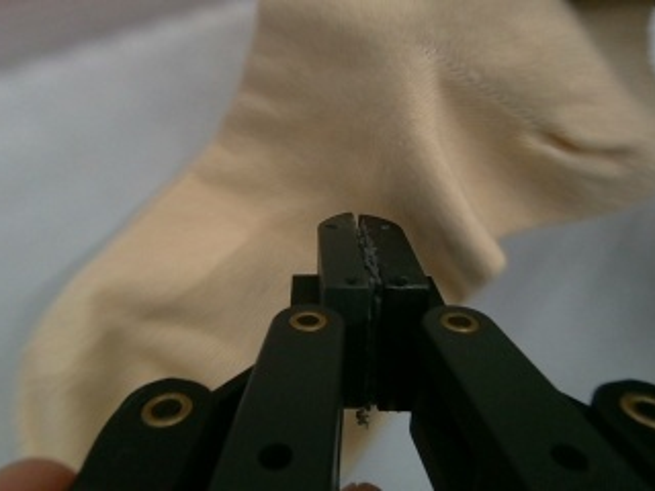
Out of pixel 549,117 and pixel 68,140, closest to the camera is pixel 68,140.
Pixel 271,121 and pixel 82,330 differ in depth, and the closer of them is pixel 82,330.
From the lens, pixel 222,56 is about 0.159m away.
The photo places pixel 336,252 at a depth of 0.092m.
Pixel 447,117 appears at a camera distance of 0.150m.
